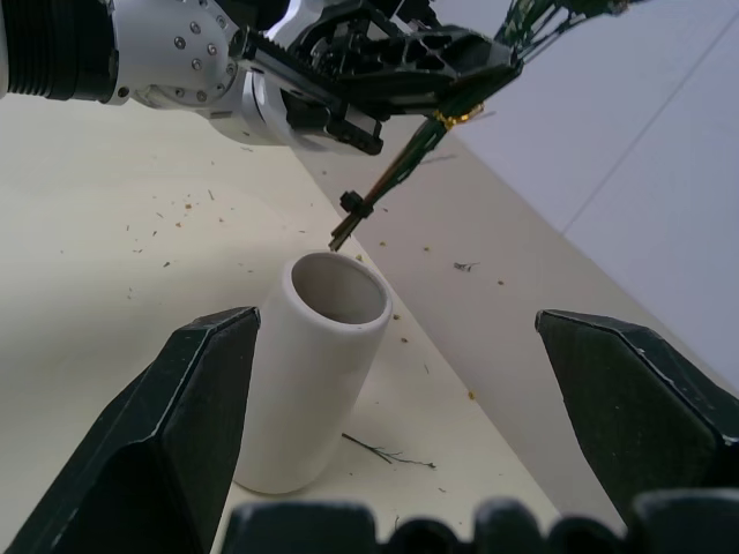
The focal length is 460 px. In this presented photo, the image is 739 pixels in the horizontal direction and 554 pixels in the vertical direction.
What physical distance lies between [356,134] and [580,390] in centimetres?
15.5

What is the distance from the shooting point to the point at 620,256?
0.618 m

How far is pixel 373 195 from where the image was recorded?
0.209m

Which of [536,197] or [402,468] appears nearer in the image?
[402,468]

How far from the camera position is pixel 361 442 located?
1.055ft

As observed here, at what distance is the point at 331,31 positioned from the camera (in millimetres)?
211

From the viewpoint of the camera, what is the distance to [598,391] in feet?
0.263

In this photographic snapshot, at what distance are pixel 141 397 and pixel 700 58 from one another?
697 millimetres

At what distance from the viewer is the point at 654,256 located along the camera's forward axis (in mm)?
587

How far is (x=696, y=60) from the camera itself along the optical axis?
537 mm

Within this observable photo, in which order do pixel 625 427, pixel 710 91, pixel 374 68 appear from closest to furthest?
pixel 625 427, pixel 374 68, pixel 710 91

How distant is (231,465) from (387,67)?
5.94 inches

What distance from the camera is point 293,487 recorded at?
0.270 m

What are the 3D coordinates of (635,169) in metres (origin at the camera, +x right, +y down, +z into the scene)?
(0.362, -0.143, 0.599)

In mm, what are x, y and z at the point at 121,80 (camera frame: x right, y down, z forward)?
(-114, -92, 211)

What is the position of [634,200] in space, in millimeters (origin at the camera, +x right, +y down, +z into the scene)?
(362, -102, 602)

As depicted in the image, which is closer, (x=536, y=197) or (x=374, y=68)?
(x=374, y=68)

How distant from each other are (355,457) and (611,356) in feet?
0.866

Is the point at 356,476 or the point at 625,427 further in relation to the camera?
the point at 356,476

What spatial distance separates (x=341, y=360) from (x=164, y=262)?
0.761 feet

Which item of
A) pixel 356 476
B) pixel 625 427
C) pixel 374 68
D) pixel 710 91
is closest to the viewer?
pixel 625 427

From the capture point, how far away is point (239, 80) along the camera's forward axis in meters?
0.246

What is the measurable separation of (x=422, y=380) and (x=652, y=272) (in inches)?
15.37
